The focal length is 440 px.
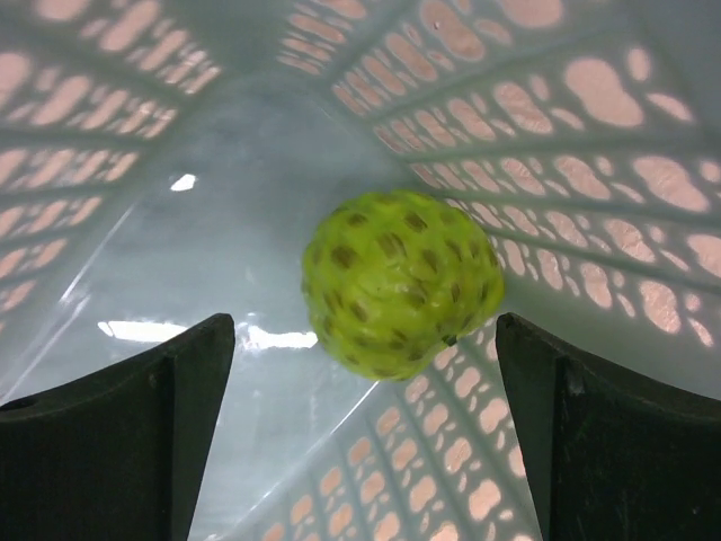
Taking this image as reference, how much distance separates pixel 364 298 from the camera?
0.145 metres

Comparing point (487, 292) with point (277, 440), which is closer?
point (487, 292)

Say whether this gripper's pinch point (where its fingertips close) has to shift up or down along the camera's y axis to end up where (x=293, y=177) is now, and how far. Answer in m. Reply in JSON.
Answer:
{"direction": "up", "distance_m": 0.059}

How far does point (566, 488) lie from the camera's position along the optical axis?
0.099m

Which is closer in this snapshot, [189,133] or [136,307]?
[189,133]

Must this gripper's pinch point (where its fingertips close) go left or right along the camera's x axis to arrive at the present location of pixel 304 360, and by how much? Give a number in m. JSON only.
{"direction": "left", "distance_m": 0.031}

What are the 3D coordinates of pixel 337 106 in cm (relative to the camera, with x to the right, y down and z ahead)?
(-1.3, -7.0, 18.2)

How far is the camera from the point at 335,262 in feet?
0.495

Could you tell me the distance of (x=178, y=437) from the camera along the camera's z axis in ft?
0.348

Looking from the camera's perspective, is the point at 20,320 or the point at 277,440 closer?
the point at 20,320

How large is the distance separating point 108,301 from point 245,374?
7.1 cm

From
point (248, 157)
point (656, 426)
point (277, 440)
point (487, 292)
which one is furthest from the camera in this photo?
point (277, 440)

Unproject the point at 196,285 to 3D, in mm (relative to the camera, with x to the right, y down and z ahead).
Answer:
(-78, 4, 201)

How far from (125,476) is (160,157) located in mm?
134

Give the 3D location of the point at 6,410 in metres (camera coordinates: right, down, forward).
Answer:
(-0.059, 0.022, 0.071)

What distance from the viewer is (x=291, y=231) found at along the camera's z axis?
0.202 metres

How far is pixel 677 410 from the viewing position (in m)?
0.068

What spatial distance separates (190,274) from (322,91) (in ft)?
0.323

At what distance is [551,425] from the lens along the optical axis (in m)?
0.107

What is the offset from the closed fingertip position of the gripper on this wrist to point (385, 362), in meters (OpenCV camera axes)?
(0.007, 0.014, 0.005)

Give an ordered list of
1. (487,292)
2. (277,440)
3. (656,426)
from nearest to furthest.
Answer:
1. (656,426)
2. (487,292)
3. (277,440)

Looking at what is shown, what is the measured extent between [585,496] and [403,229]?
0.303 ft

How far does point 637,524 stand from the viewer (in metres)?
0.076

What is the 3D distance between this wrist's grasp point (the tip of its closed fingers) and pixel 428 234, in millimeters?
37

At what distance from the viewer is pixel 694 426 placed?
6.0 centimetres

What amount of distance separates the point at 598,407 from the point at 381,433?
142mm

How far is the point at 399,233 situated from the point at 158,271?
11.5cm
